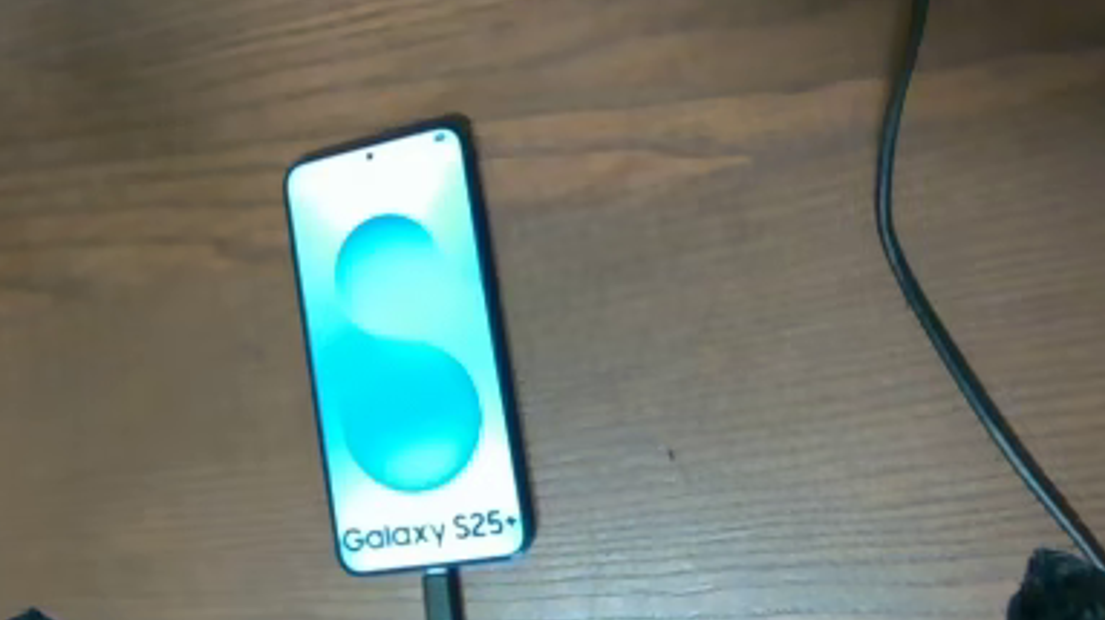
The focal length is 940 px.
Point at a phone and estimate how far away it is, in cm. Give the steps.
Position in the image: (388, 217)
Endpoints: (374, 137), (438, 564)
Apparent size = sqrt((438 - 374)^2 + (564 - 137)^2) = 432 px
Physical size ≈ 15.8 cm
Distance from the camera = focal length * physical size / apparent size = 940 * 15.8 / 432 = 34.4 cm
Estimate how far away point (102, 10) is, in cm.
39.5
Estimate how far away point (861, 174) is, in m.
0.308
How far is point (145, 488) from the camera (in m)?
0.379
